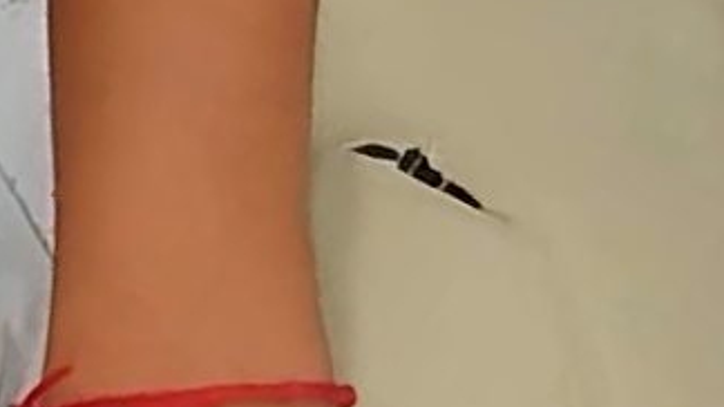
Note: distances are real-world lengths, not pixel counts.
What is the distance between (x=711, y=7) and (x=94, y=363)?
315 mm

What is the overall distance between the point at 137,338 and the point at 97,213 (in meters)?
0.027

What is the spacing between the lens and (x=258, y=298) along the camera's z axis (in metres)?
0.250

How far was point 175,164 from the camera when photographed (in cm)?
25.2

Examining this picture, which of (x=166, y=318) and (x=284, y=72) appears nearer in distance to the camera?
(x=166, y=318)

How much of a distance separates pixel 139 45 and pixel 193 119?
19mm

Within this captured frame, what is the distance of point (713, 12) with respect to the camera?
0.473 meters

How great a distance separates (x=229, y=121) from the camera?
258 mm

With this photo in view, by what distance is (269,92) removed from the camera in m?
0.264

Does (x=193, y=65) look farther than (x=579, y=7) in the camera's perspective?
No

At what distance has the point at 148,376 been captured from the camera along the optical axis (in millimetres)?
238

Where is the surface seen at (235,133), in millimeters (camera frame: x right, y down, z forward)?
(-26, -14, 258)

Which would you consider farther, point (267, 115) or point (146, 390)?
point (267, 115)

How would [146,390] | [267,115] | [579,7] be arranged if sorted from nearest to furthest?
[146,390] < [267,115] < [579,7]

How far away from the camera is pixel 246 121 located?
260 mm

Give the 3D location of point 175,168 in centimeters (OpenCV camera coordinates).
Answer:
(-3.8, -0.7, 25.2)

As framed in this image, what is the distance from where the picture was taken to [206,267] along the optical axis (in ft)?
0.815

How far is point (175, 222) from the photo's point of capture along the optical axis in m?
0.249

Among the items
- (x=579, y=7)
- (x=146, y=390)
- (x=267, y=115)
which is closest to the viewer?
(x=146, y=390)

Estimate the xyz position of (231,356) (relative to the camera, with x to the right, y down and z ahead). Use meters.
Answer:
(-0.025, 0.029, 0.243)

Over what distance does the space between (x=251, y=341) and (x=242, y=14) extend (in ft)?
0.226

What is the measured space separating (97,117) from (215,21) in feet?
0.105
